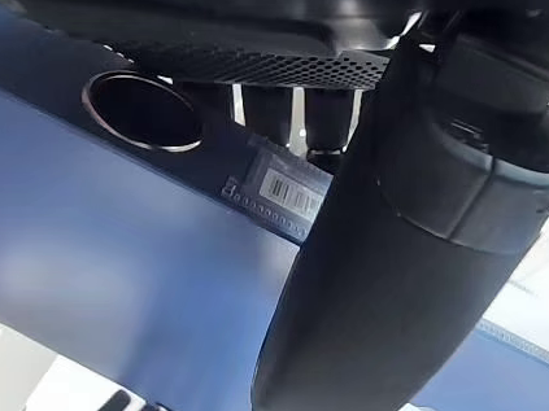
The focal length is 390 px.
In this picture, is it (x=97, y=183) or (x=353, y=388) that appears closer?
(x=353, y=388)

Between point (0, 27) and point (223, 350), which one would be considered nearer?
point (0, 27)

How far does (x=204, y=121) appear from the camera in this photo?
3.76 inches

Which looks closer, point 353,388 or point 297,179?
point 353,388

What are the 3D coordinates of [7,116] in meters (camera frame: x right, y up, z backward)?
(-0.058, 0.020, -0.096)

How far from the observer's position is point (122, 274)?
5.40 inches

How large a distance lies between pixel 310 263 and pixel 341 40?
0.03 m

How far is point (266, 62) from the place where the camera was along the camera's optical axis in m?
0.09

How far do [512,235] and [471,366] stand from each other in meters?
0.09

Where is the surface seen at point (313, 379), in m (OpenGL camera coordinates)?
(0.007, -0.030, -0.067)

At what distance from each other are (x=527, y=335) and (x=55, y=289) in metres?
0.17

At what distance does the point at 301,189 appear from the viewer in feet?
0.31

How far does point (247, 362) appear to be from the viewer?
15.2 centimetres

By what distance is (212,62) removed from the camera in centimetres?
8.7

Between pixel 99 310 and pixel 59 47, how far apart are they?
4.18 inches

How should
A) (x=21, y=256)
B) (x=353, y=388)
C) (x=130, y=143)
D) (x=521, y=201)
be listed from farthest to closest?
(x=21, y=256), (x=130, y=143), (x=353, y=388), (x=521, y=201)

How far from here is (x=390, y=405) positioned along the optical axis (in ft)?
0.22

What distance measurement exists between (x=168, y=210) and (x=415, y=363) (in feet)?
0.21

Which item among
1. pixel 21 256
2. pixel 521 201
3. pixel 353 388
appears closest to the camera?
pixel 521 201

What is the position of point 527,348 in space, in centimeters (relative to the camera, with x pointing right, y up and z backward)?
(7.1, -4.1, -10.1)

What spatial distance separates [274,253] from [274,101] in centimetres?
6.5

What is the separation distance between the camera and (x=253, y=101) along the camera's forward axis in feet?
0.46

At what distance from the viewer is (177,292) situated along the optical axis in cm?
13.5
